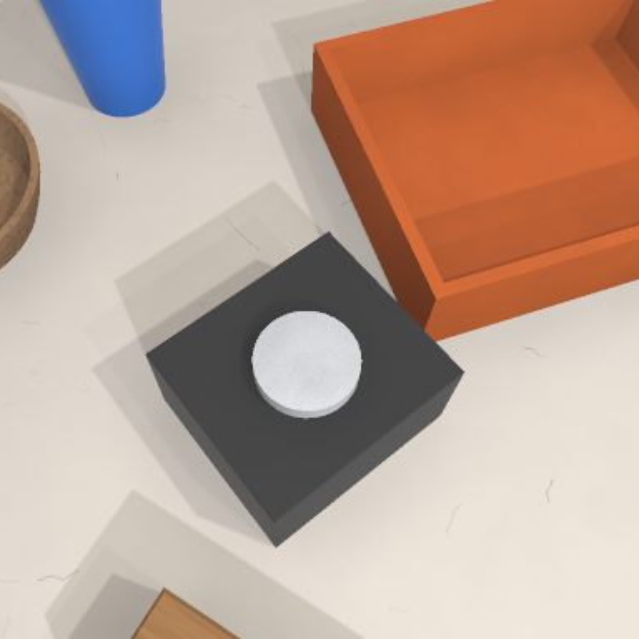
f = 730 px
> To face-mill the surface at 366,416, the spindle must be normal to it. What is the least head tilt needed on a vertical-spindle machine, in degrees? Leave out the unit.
0
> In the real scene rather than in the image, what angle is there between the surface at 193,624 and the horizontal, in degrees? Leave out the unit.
2
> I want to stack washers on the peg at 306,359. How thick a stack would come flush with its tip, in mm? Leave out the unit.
8
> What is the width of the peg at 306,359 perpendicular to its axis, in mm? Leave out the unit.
43
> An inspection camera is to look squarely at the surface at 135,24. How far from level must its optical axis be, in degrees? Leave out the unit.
6
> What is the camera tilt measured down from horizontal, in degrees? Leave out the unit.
63
